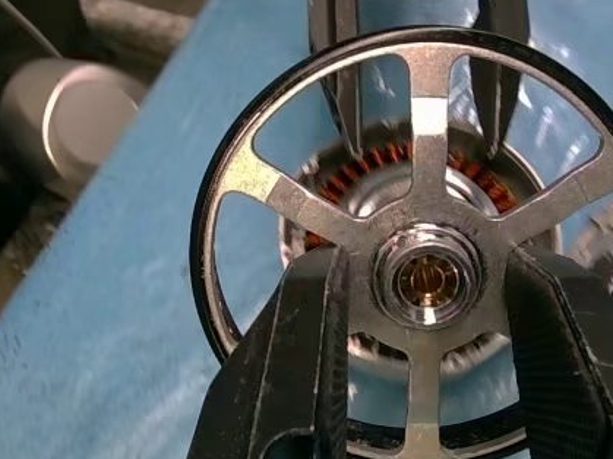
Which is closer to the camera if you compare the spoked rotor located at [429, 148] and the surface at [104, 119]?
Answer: the spoked rotor located at [429, 148]
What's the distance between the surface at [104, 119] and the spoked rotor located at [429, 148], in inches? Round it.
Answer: 14 inches
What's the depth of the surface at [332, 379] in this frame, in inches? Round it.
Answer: 3 inches
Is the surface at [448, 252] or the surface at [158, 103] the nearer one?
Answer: the surface at [448, 252]
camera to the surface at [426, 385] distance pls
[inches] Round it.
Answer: 4 inches
